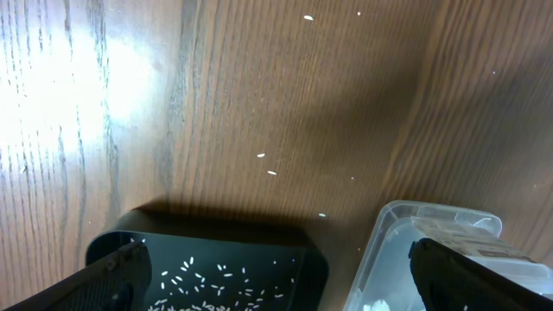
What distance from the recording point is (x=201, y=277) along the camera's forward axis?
268 millimetres

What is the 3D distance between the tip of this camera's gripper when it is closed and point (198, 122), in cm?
15.5

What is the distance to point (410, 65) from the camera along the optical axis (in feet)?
0.76

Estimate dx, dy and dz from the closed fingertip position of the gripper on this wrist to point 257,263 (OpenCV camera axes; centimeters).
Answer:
(-2.0, 7.1, 17.7)

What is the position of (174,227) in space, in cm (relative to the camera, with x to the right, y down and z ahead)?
(-8.4, 5.8, 22.8)

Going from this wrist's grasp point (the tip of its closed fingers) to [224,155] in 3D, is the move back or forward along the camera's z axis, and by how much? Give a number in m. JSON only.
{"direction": "forward", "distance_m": 0.140}

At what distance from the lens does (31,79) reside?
0.646 ft

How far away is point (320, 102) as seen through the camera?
9.13 inches

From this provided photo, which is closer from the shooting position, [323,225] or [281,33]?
[281,33]

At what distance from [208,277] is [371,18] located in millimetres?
269

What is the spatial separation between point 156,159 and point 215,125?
0.183ft

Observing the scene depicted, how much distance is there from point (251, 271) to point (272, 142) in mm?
132

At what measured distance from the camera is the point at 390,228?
0.28 meters

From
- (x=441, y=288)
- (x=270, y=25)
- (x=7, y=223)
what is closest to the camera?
(x=441, y=288)

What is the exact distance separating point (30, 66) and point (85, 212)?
0.387 feet

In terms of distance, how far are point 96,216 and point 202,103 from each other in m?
0.13

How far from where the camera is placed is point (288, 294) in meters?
0.29

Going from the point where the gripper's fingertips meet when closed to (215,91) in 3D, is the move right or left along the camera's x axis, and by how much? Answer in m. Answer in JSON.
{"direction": "left", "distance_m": 0.048}

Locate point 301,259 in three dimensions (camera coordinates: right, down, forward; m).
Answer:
(0.023, 0.103, 0.278)

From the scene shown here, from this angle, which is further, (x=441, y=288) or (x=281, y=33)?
(x=281, y=33)

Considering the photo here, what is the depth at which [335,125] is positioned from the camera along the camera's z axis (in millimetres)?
240

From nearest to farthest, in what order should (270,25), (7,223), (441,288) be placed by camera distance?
(441,288), (270,25), (7,223)

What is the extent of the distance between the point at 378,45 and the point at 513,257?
200 mm

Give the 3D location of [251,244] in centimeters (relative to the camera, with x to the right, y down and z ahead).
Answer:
(-2.3, 7.3, 23.2)

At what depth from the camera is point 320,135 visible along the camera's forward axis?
0.792ft

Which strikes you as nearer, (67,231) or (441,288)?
(441,288)

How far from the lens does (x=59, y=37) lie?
19.1cm
